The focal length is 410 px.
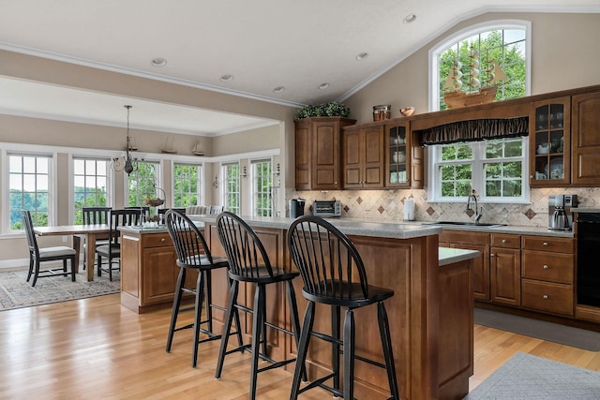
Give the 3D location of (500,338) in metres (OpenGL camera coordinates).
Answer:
(1.79, -1.24, -3.68)

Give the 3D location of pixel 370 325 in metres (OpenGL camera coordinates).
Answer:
(0.41, -0.72, -2.37)

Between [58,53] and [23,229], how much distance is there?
4.26m

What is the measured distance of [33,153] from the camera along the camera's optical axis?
7.22 meters

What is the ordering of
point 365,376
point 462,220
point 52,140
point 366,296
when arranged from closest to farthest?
1. point 366,296
2. point 365,376
3. point 462,220
4. point 52,140

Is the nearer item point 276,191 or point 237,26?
point 237,26

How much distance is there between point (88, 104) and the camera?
659 cm

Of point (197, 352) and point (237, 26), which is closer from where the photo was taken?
point (197, 352)

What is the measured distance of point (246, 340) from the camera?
3.28 m

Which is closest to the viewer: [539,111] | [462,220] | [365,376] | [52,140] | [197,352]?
[365,376]

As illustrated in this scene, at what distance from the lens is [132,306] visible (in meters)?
4.45

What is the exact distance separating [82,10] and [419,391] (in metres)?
4.03

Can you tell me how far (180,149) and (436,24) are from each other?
6071 mm

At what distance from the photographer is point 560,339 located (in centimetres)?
362

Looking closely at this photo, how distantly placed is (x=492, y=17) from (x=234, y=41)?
9.99ft

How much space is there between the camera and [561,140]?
4.00 meters

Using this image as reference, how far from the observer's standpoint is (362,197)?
614 centimetres

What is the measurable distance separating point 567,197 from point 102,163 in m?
7.65

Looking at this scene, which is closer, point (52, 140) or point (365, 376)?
point (365, 376)

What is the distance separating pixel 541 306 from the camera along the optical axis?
3.81 metres

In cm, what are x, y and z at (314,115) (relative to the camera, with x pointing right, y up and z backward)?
(22, 129, -627)

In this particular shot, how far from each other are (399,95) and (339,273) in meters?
4.41

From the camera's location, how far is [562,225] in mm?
3955
